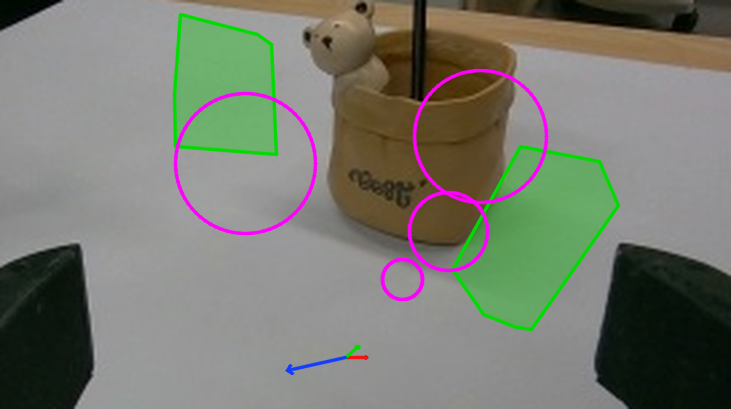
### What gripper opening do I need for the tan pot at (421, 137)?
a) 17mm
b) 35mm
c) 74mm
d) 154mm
c) 74mm

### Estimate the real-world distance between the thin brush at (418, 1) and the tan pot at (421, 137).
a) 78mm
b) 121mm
a) 78mm

